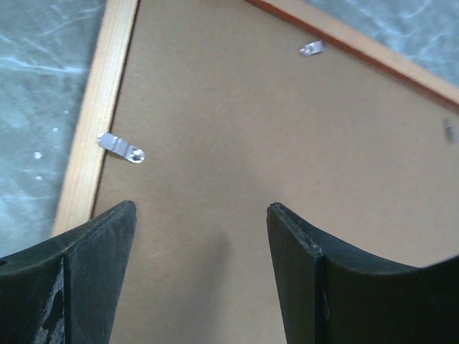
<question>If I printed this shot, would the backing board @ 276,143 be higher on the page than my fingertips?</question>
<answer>yes</answer>
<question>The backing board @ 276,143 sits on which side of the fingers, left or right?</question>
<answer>right</answer>
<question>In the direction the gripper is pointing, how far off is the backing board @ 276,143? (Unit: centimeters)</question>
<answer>5.9</answer>
